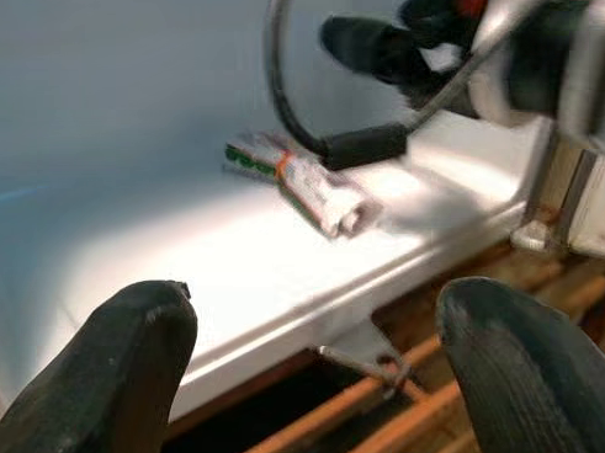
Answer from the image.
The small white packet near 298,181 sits 35.2 cm from the camera.
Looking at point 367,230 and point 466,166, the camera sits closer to point 367,230.
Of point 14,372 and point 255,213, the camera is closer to point 14,372.
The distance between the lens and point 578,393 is 6.2 cm.
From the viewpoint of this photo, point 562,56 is 19.0 cm away.
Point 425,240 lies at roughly 33.3 cm from the camera.
